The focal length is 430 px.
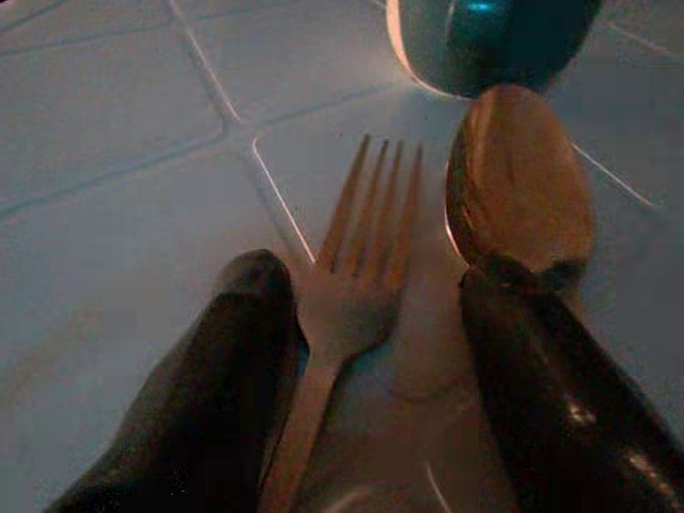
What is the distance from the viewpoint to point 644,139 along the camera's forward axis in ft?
0.501

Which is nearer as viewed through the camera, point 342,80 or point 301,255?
point 301,255

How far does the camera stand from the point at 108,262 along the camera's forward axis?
113 mm

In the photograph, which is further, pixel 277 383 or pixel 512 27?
pixel 512 27

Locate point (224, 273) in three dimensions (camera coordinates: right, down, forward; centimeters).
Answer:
(-2.9, 0.6, 10.8)

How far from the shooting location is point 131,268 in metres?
0.111

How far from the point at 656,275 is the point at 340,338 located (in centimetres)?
8.5

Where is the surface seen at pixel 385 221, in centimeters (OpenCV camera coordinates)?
(1.2, -0.8, 11.7)

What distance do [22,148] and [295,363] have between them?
12.4cm

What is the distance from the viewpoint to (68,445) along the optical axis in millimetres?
83

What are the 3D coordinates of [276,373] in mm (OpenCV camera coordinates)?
(-12, 22, 78)

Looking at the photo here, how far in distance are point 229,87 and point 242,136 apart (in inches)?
1.36

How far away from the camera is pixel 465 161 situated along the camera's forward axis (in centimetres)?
12.2

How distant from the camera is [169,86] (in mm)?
171

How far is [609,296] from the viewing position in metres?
0.107

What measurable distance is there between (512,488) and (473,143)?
87 mm

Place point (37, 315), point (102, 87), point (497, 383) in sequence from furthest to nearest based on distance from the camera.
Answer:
point (102, 87) → point (37, 315) → point (497, 383)

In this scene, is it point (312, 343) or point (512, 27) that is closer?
point (312, 343)

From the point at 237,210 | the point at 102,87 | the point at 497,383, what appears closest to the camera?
the point at 497,383

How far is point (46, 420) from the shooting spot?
0.283 ft

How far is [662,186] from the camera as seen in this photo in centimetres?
13.6

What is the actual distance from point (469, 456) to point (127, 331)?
78 mm
